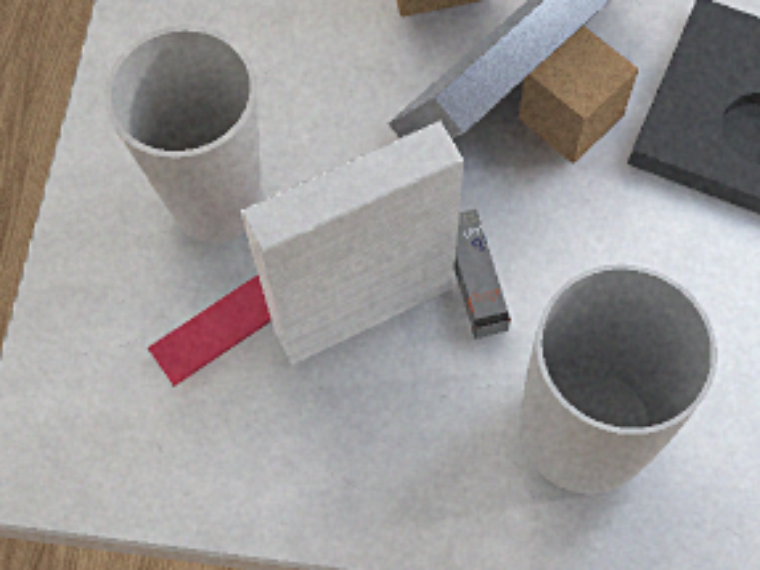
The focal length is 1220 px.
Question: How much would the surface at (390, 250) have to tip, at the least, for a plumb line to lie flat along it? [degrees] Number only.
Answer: 0

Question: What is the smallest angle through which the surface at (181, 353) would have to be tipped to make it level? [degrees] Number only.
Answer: 1

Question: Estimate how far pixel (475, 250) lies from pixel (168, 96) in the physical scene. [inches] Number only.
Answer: 6.6

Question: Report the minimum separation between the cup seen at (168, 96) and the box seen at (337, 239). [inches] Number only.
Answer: 1.8

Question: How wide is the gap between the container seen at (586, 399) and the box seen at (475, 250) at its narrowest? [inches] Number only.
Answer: 1.1

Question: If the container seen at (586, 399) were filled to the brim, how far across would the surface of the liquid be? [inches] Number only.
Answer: 2.6

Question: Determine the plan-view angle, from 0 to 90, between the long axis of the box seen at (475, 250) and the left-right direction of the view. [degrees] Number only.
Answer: 76

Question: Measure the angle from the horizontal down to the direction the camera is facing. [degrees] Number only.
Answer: 67

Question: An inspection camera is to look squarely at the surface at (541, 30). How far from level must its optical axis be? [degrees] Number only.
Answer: 64

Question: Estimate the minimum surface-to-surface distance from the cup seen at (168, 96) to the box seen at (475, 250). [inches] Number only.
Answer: 3.7

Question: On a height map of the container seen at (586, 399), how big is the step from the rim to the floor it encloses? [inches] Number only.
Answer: 4.5

